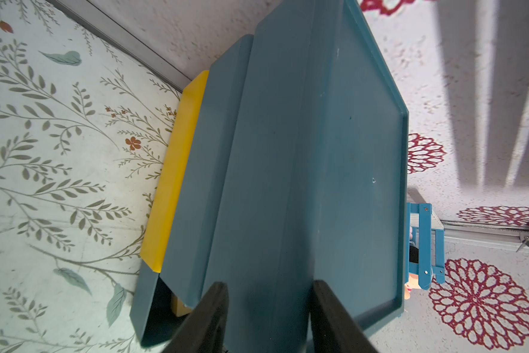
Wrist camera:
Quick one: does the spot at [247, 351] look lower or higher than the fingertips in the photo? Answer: lower
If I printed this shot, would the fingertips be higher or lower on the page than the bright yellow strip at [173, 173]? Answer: lower
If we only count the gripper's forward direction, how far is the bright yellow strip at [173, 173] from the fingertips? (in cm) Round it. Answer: 12 cm
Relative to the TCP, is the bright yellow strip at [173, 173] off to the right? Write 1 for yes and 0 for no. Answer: 0
